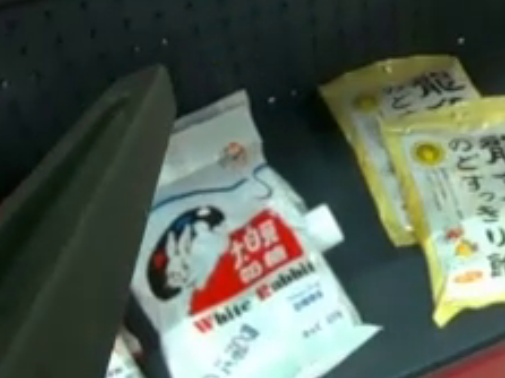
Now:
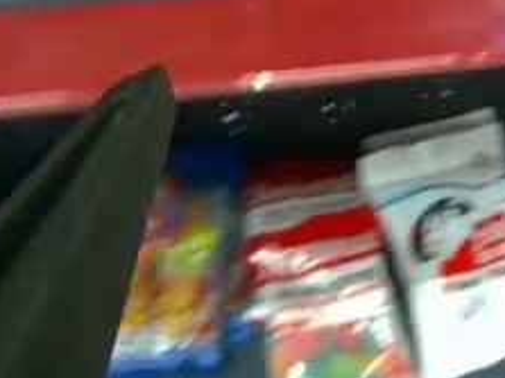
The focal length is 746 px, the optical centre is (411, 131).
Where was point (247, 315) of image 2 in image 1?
out of view
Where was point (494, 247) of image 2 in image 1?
[259, 259]
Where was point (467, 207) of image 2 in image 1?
[219, 215]
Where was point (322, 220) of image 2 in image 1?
hidden
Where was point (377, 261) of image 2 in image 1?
hidden
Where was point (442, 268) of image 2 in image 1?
[195, 300]
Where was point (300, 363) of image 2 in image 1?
out of view
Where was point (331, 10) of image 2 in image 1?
out of view
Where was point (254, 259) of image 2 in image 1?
out of view
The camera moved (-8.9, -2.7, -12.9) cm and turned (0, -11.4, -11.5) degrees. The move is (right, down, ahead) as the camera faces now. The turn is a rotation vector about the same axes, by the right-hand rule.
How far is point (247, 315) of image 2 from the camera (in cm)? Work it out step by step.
In image 1: out of view, so can't triangulate
Estimated depth ≈ 62.8 cm
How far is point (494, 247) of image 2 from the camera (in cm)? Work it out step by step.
In image 1: (259, 259)
Lens distortion: small
With the camera's turn undone = (259, 259) rotated by (0, 11.4, 11.5) degrees = (387, 239)
Disparity in x = 387 − 494 = -107 px
Pixels from centre = 387 − 411 = -24 px
Depth = (focal length × move right − pixels from centre × move ahead) / disparity = (746 × (-8.9) − (-24) × (-12.9)) / (-107) = (-6639.4 − 309.6) / (-107) = -6949 / (-107) = 64.9 cm
